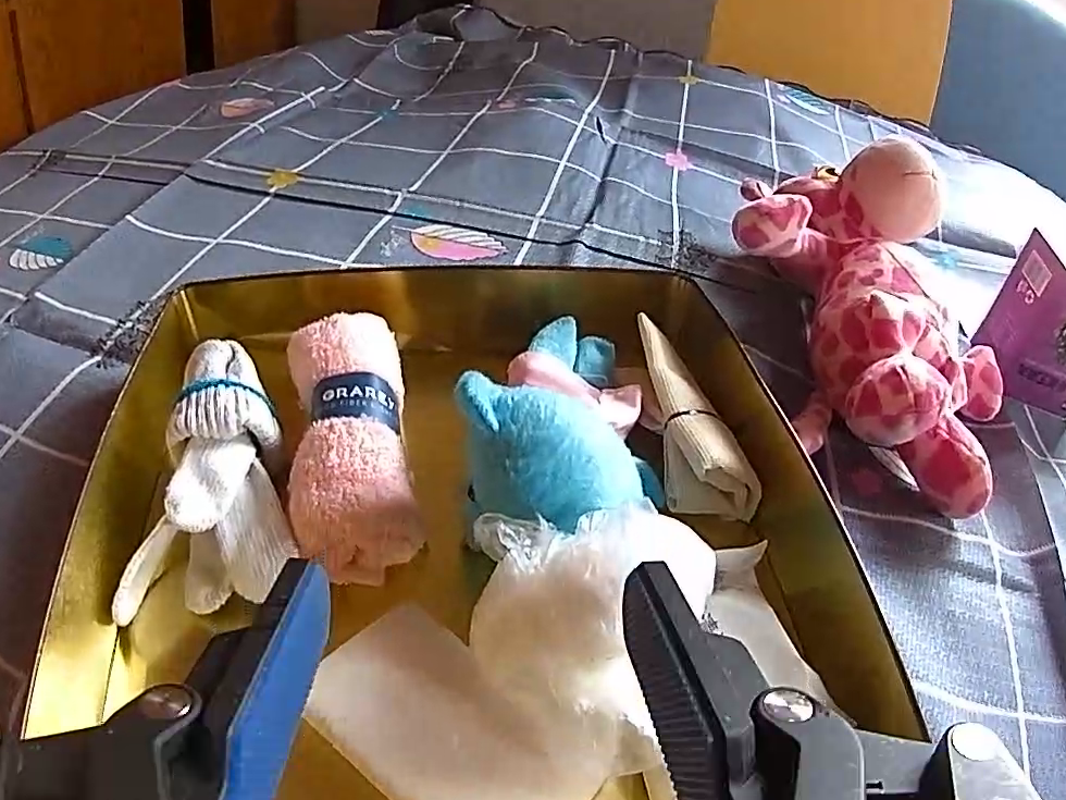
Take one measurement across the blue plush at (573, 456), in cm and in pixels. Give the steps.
Actual size ≈ 6.0 cm
Edges: (466, 445), (637, 463)
Size in pixels = √((637 − 466)² + (463 − 445)²) = 172 px
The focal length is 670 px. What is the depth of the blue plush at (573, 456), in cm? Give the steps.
Depth = focal length × actual size ÷ size in pixels = 670 × 6.0 ÷ 172 = 23.4 cm
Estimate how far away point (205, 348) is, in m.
0.270
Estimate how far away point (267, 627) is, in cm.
9.5
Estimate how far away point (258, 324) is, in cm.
34.2
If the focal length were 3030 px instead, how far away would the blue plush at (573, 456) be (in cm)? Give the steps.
Depth = focal length × actual size ÷ size in pixels = 3030 × 6.0 ÷ 172 = 105.7 cm
